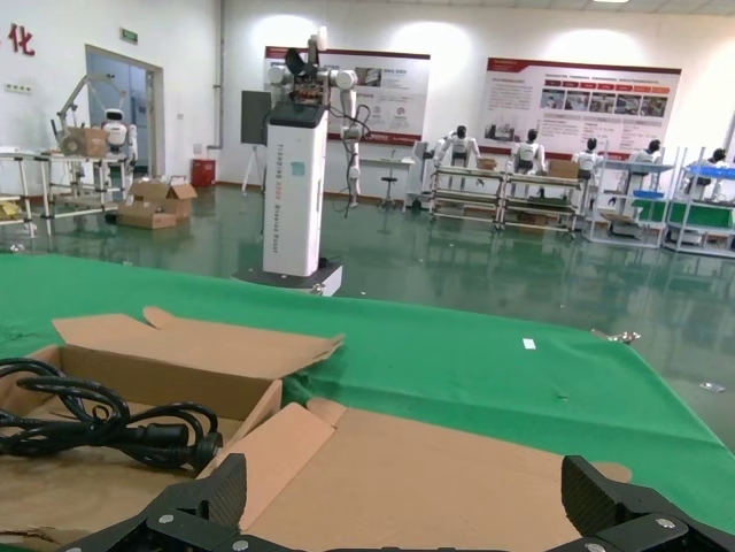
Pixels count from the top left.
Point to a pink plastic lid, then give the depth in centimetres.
The camera can't see the pink plastic lid from here.

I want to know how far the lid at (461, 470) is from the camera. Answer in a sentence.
From the look of it, the lid at (461, 470) is 40 centimeters from the camera.

